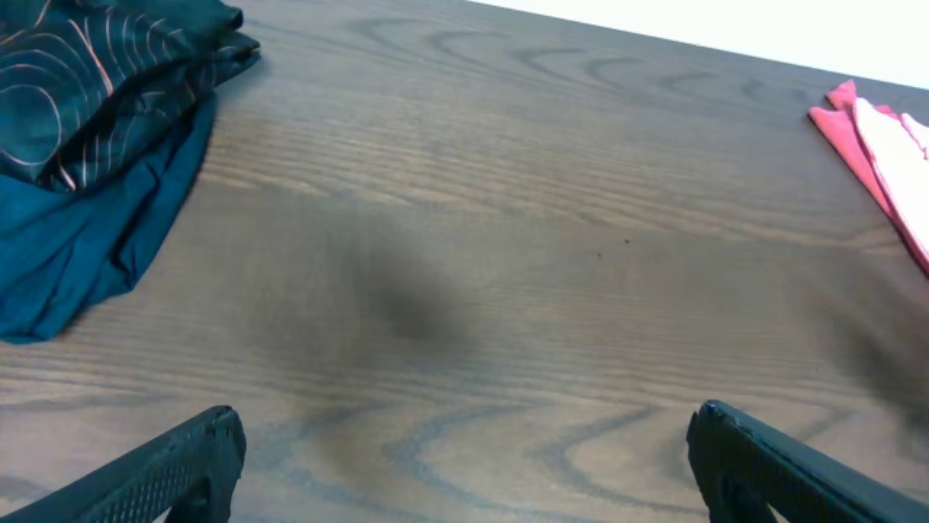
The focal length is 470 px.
Prompt: How much further along its pointing direction must the tool tip go to reach the level of the navy cloth at <87, 238>? Measure in millimetres.
Response: Around 224 mm.

Prompt: Distance, please: fingertips to the jersey at <80, 87>. Measure in millimetres.
Response: Around 343 mm.

Prompt: Would the gripper have to move left or right to meet the navy cloth at <87, 238>?
Response: Left.

